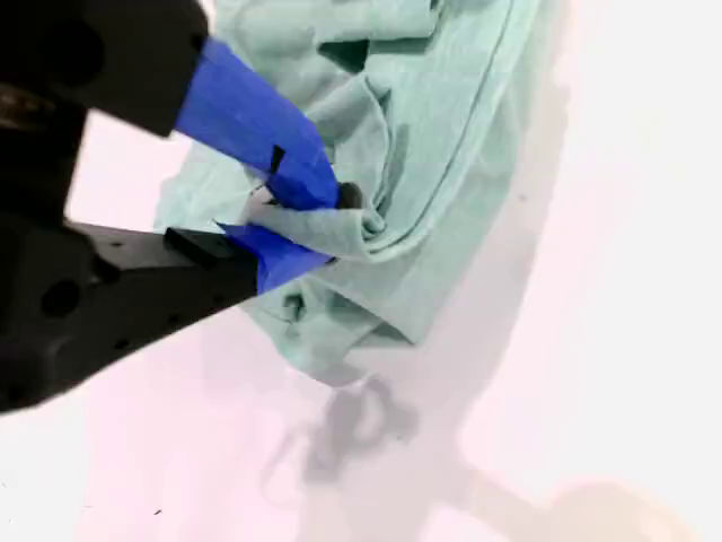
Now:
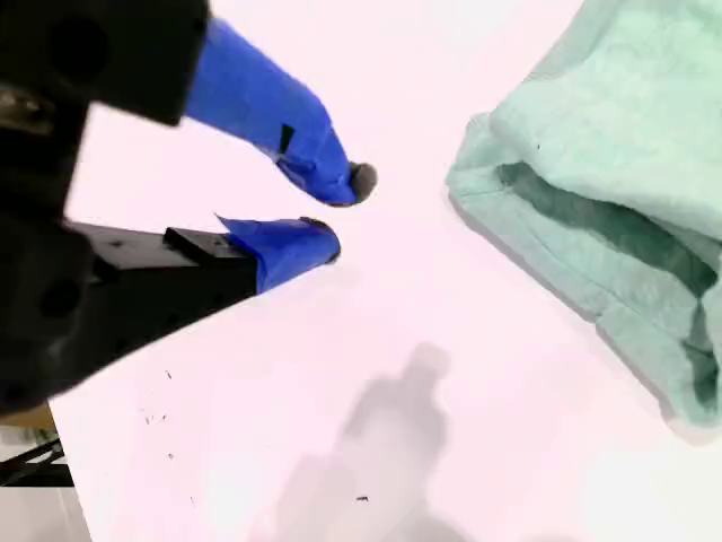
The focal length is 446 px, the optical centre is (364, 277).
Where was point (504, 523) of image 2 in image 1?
[290, 503]
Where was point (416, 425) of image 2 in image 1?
[234, 459]
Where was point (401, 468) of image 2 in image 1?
[236, 492]
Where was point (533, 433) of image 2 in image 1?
[285, 440]
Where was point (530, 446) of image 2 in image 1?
[287, 449]
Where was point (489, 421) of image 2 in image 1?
[265, 442]
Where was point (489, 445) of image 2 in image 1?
[269, 457]
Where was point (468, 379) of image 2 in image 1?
[248, 418]
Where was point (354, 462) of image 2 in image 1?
[214, 499]
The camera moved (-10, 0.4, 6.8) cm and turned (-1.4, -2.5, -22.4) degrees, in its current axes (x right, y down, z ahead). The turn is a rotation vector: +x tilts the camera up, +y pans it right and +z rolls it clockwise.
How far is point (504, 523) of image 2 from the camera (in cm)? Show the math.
Match in image 1: (290, 503)
Lens distortion: small
Without the rotation = (290, 503) rotated by (1.4, 2.5, 22.4) degrees = (234, 447)
Shift in x = 234 - 504 = -270 px
Pixels from centre = 234 - 364 = -130 px
Depth = (focal length * move right - pixels from centre * move ahead) / shift = (446 * (-10) - (-130) * 6.8) / (-270) = (-4460 - (-884)) / (-270) = -3576 / (-270) = 13.2 cm
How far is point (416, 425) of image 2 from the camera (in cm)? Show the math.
Match in image 1: (234, 459)
Lens distortion: small
Without the rotation = (234, 459) rotated by (1.4, 2.5, 22.4) degrees = (200, 386)
Shift in x = 200 - 416 = -216 px
Pixels from centre = 200 - 364 = -164 px
Depth = (focal length * move right - pixels from centre * move ahead) / shift = (446 * (-10) - (-164) * 6.8) / (-216) = (-4460 - (-1115.2)) / (-216) = -3344.8 / (-216) = 15.5 cm
